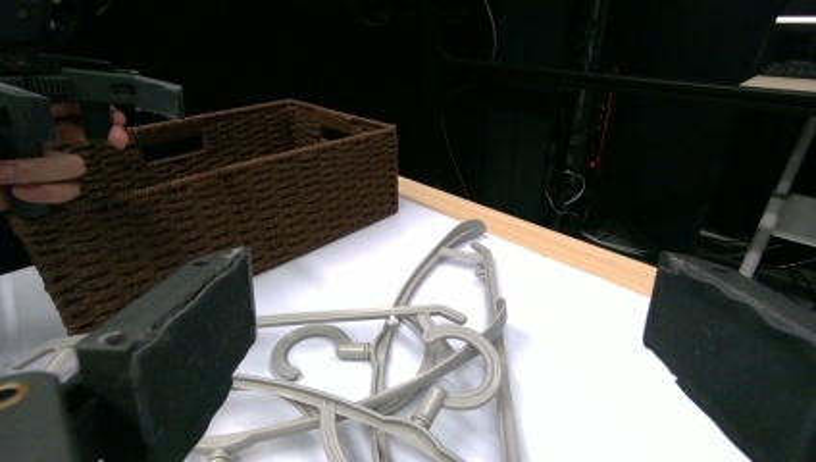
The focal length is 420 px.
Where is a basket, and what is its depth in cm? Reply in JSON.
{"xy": [249, 193], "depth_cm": 40.5}
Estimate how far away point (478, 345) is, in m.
0.290
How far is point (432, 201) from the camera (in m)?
0.615
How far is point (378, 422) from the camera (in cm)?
24.9
